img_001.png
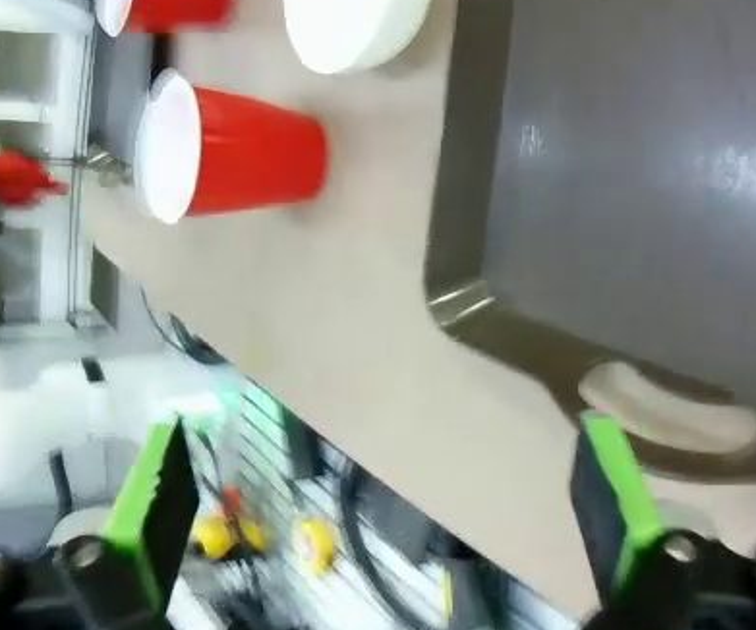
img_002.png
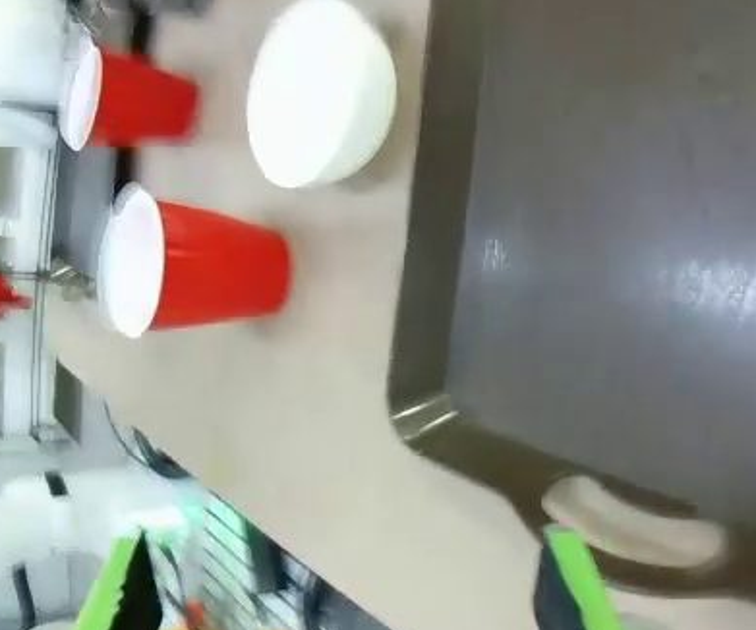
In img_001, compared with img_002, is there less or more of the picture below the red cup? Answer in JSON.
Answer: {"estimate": "more"}
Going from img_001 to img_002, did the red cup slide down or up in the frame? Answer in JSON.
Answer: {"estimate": "down"}
